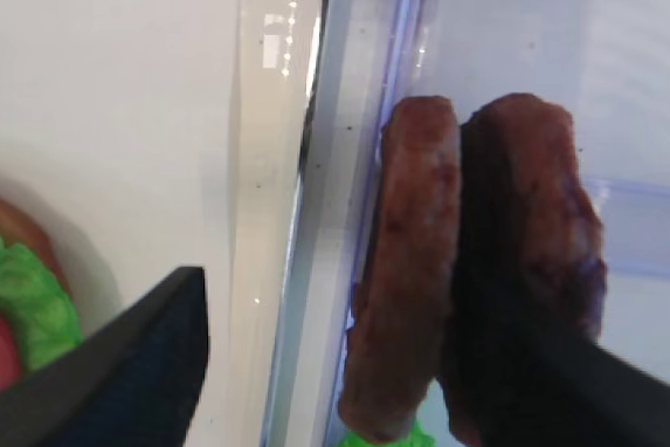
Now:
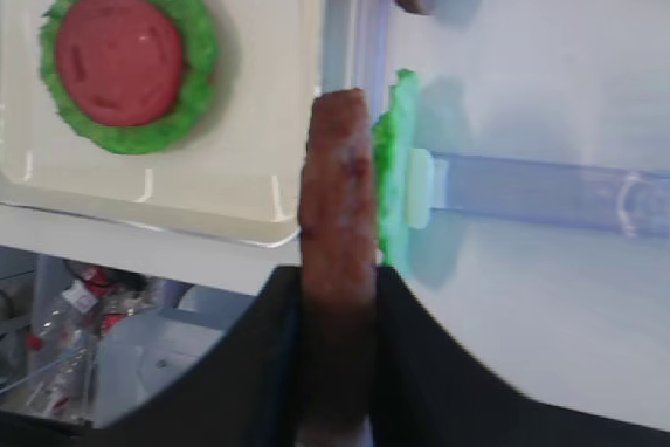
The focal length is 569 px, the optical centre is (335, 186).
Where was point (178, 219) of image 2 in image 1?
out of view
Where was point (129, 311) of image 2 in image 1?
out of view
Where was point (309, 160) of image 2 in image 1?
moved
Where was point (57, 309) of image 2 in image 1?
out of view
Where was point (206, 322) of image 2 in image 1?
hidden
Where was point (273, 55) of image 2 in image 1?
hidden
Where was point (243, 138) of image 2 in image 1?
hidden
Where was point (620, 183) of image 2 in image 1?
out of view
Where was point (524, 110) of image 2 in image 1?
hidden
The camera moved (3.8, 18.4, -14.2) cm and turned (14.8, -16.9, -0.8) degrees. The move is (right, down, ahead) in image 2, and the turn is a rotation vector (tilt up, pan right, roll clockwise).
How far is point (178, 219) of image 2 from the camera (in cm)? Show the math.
In image 1: out of view, so can't triangulate
Depth ~ 36.0 cm
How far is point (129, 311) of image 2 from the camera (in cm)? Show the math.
In image 1: out of view, so can't triangulate
Depth ~ 115.4 cm
